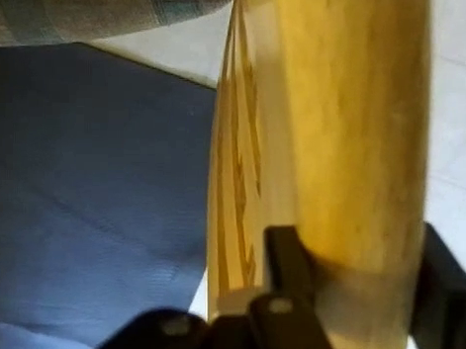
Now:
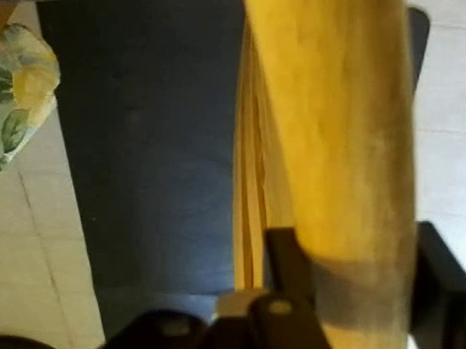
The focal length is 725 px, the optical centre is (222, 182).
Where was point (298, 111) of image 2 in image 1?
moved
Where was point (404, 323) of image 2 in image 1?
on the gripper
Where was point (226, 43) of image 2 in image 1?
[75, 89]
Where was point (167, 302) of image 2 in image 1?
out of view
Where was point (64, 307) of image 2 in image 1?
out of view
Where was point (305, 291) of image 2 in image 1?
on the gripper
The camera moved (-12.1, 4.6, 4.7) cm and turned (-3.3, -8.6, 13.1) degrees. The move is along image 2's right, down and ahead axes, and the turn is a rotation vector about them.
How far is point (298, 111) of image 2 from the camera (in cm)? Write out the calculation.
Same point in image 1: it moved, so can't triangulate
Depth ~ 12.9 cm
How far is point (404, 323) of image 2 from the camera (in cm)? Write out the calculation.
Same point in image 1: it moves with the camera, so can't triangulate
Depth ~ 15.7 cm
